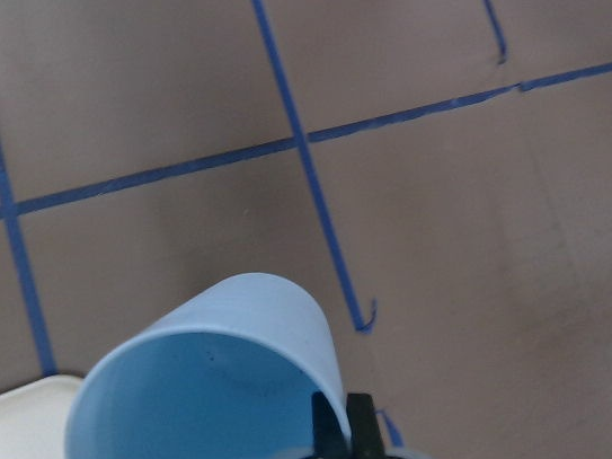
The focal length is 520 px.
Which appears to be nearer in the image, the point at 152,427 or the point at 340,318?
the point at 152,427

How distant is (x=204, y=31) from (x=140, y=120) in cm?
10.3

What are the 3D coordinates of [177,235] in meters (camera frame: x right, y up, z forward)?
(-0.105, -0.005, 0.426)

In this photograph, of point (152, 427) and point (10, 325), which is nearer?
point (152, 427)

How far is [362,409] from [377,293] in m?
0.321

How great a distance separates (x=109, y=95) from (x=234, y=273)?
7.09 inches

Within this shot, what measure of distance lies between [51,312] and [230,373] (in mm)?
243

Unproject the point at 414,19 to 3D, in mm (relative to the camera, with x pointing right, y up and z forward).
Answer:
(109, 212, 531)

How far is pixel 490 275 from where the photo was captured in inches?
19.55

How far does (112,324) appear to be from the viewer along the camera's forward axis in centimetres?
40.0

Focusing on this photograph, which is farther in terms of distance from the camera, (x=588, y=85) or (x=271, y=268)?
(x=588, y=85)

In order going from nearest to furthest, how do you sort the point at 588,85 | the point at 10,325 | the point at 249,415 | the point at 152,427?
the point at 152,427
the point at 249,415
the point at 10,325
the point at 588,85

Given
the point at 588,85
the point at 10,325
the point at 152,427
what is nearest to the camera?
the point at 152,427

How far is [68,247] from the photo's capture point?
0.403 meters

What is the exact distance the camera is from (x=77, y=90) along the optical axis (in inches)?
16.87

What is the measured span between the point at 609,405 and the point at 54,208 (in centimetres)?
53.3

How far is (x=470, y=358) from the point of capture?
47.4 cm

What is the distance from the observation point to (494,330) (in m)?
0.486

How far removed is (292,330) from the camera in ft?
0.495

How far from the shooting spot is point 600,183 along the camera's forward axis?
0.555m

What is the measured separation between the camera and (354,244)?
46.6cm

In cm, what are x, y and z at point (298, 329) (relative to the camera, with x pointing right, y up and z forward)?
(-0.2, -3.0, 15.5)

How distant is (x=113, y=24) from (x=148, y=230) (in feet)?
0.595
